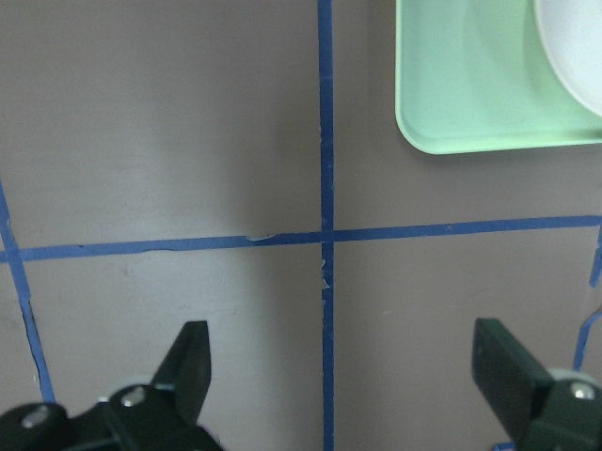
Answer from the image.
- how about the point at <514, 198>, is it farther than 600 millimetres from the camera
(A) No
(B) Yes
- (A) No
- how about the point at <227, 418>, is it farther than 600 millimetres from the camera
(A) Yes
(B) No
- (B) No
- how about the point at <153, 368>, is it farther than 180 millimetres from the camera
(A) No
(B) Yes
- (B) Yes
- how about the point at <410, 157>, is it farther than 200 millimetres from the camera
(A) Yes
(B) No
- (A) Yes
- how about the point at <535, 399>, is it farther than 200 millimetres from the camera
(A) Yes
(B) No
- (B) No
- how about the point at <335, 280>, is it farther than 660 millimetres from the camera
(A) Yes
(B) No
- (B) No
